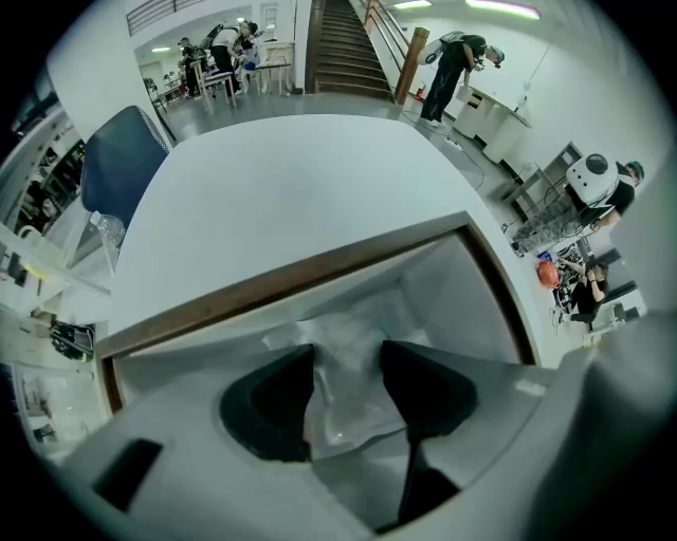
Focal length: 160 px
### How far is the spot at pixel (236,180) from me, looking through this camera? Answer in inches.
6.7 in.

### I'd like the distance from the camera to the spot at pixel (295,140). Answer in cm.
22.0 cm.

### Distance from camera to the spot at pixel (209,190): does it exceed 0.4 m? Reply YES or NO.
NO.

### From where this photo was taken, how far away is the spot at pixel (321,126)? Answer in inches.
9.9 in.

